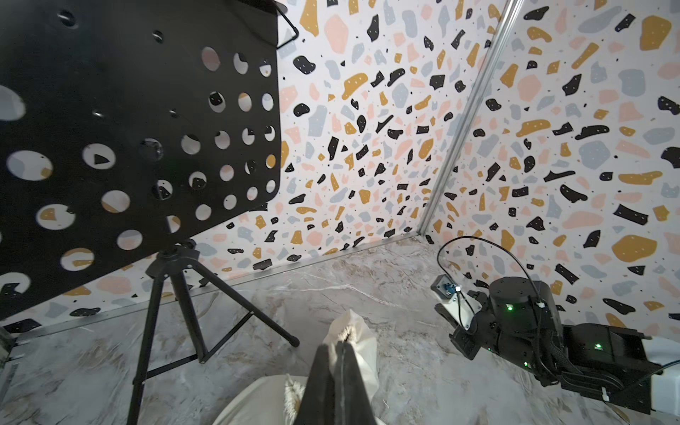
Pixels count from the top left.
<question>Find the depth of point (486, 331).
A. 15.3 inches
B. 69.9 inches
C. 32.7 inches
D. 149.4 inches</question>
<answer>A. 15.3 inches</answer>
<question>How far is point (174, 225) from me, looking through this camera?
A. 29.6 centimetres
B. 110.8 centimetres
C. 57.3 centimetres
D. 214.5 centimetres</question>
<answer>A. 29.6 centimetres</answer>
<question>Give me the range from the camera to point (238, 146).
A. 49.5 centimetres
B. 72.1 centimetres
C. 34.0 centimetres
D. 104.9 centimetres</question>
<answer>C. 34.0 centimetres</answer>
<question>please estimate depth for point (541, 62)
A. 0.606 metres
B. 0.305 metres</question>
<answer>A. 0.606 metres</answer>
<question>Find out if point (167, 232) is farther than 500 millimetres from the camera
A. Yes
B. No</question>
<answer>B. No</answer>
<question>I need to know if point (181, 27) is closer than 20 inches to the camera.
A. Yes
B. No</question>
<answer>A. Yes</answer>
